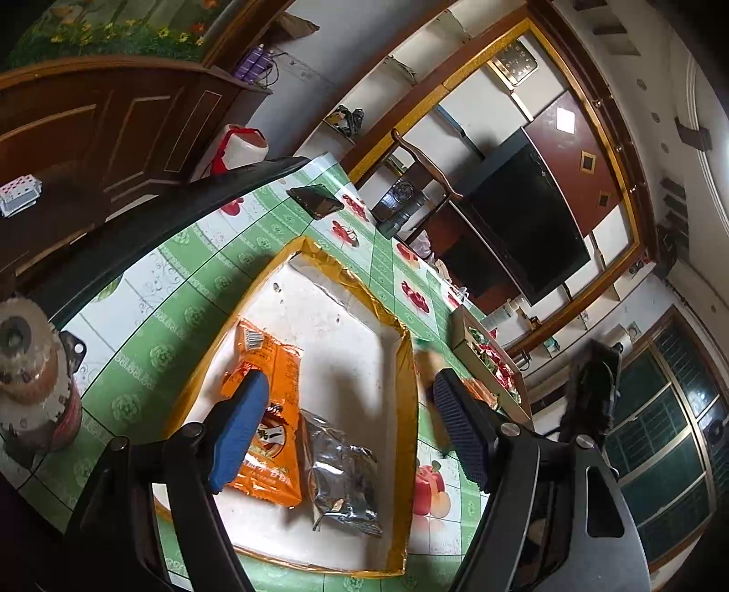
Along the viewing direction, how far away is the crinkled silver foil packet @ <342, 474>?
About 171 millimetres

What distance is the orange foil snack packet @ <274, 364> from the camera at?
About 197 millimetres

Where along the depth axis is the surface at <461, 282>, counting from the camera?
About 1976 millimetres

